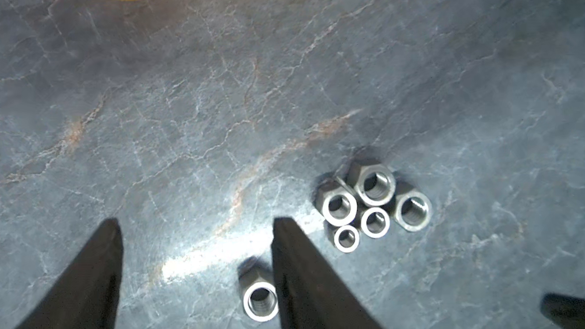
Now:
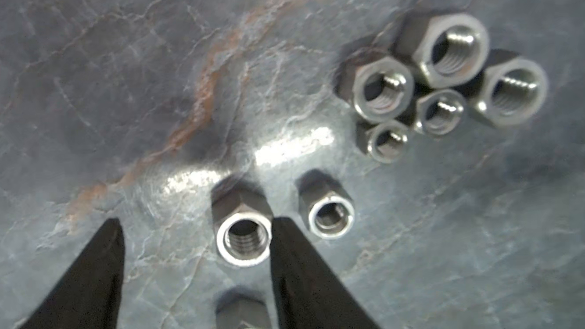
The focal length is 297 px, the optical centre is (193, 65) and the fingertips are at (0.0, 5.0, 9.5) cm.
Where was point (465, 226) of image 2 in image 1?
[405, 299]
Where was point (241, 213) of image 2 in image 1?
[258, 283]
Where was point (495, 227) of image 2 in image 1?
[425, 300]
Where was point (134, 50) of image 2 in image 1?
[196, 176]
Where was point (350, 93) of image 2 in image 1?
[321, 207]
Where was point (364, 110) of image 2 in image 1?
[330, 218]
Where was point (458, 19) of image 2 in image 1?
[376, 168]
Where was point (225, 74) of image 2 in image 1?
[248, 192]
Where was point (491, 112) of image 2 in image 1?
[403, 222]
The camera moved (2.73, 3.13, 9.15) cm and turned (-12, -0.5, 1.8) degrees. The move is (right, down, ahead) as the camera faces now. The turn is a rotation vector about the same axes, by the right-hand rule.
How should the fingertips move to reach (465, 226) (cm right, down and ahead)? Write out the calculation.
Same point in image 1: (405, 299)
Lens distortion: small
Without the rotation = (405, 299) rotated by (12, 0.5, -1.8) degrees = (388, 207)
Disparity in x = 388 - 465 = -77 px
Pixels from centre = 388 - 193 = 195 px
Depth = (focal length × move right - pixels from centre × move ahead) / disparity = (297 × 2.73 - 195 × 9.15) / (-77) = (810.81 - 1784.25) / (-77) = -973.44 / (-77) = 12.6 cm
Right of the camera ≈ 11.6 cm
Down from the camera ≈ 6.4 cm
From the fingertips = (right, down, depth) - fingertips = (11.6, 6.4, 12.6) - (0.0, 5.0, 9.5) = (11.6, 1.4, 3.1) cm
Between the fingers? no
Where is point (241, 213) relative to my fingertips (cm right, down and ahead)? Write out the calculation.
Same point in image 1: (258, 283)
Lens distortion: small, but non-square pixels can throw off triangulation
Depth by eye ≈ 11.6 cm
Right of the camera ≈ 1.9 cm
Down from the camera ≈ 5.4 cm
From the fingertips = (right, down, depth) - fingertips = (1.9, 5.4, 11.6) - (0.0, 5.0, 9.5) = (1.9, 0.4, 2.1) cm
Between the fingers? no
